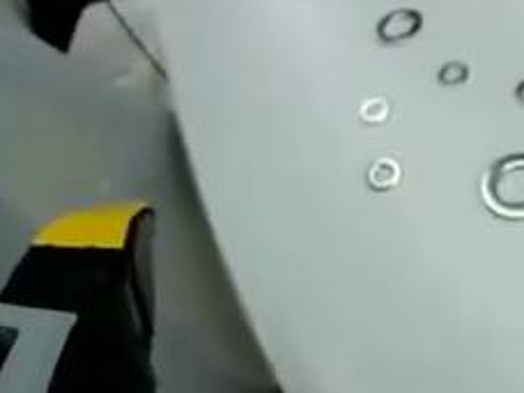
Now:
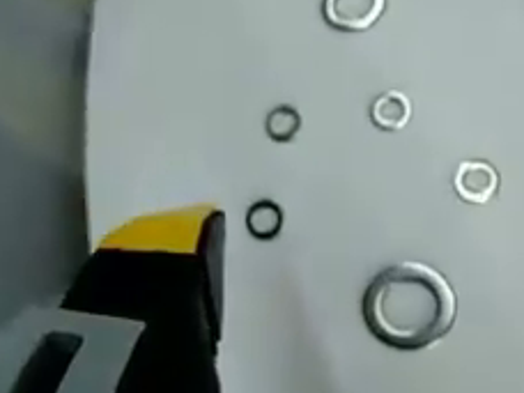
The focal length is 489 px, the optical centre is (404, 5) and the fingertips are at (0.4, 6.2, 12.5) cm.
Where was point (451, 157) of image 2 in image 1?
[509, 86]
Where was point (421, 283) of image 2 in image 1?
[522, 169]
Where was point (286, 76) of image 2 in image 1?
[366, 83]
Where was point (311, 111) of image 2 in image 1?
[393, 96]
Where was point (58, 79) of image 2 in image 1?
[159, 153]
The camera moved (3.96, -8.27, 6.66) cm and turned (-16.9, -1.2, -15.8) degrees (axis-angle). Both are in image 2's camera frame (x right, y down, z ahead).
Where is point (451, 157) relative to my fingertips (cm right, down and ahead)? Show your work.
Same point in image 1: (509, 86)
Lens distortion: small
Without the rotation = (509, 86) rotated by (16.9, 1.2, 15.8) degrees = (512, -31)
Disparity in y = -31 − 157 = -188 px
Pixels from centre = -31 − 5 = -36 px
Depth = (focal length × move down − pixels from centre × move ahead) ÷ disparity = (489 × (-8.27) − (-36) × 6.66) ÷ (-188) = (-4044.03 − (-239.76)) ÷ (-188) = -3804.27 ÷ (-188) = 20.2 cm
Right of the camera ≈ 2.0 cm
Down from the camera ≈ 6.5 cm
From the fingertips = (right, down, depth) − fingertips = (2.0, 6.5, 20.2) − (0.4, 6.2, 12.5) = (1.6, 0.3, 7.7) cm
Would the fingertips close on that exact spot? no
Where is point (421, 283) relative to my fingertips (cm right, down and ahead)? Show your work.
Same point in image 1: (522, 169)
Lens distortion: too large to triangulate
Depth ≈ 16.6 cm
Right of the camera ≈ 0.6 cm
Down from the camera ≈ 10.7 cm
From the fingertips = (right, down, depth) − fingertips = (0.6, 10.7, 16.6) − (0.4, 6.2, 12.5) = (0.2, 4.5, 4.1) cm
Would the fingertips close on that exact spot? no
